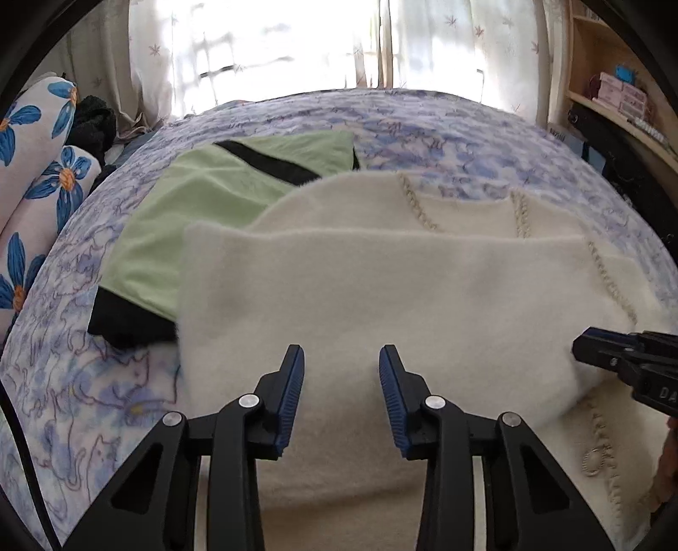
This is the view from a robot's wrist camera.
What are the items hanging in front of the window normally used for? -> They are curtains, which are normally used to block light and provide privacy.
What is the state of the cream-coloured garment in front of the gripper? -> Folded over
For the log: distance between the spot at pixel [507, 288] and the cream fleece garment at pixel [382, 288]? Round it. Tell me briefly. -> Somewhere around 0.10 m.
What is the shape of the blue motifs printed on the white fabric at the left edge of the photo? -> Flower-shaped
depth from camera for the blue-and-white patterned sheet at pixel [445, 127]
Round it. Answer in a sentence. -> The blue-and-white patterned sheet at pixel [445, 127] sits about 0.47 m away.
closer one? the spot at pixel [325, 221] / the cream fleece garment at pixel [382, 288]
Answer in a sentence. -> The cream fleece garment at pixel [382, 288] is closest.
